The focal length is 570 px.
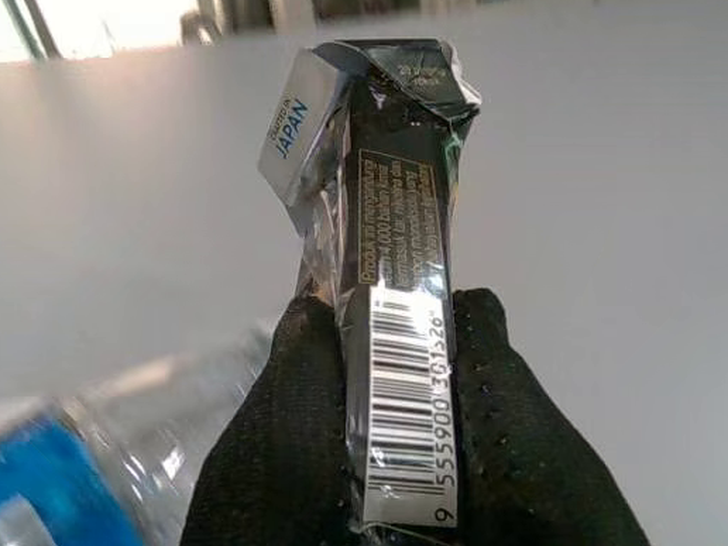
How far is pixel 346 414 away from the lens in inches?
2.61

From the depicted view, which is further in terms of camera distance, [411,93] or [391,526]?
[411,93]

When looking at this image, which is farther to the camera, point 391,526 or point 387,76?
point 387,76

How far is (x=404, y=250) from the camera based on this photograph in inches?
3.20

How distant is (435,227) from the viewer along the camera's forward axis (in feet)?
0.28

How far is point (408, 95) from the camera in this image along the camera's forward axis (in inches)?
3.89

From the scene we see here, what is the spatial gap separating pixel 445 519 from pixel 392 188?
48 mm

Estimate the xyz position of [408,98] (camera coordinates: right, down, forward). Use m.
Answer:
(0.008, -0.030, 0.099)

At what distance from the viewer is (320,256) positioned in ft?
0.30

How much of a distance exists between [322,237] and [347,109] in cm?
2.2

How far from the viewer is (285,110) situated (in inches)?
4.30

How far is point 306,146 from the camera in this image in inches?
4.05

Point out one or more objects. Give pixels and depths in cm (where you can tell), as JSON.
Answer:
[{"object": "black wrapper", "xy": [394, 241], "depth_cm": 8.2}, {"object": "blue label", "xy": [21, 522]}]

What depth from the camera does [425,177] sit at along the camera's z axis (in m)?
0.09

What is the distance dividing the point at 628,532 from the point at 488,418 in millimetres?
17

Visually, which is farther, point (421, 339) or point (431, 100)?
point (431, 100)

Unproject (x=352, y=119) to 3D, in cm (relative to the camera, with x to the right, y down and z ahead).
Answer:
(-0.2, -2.5, 9.3)
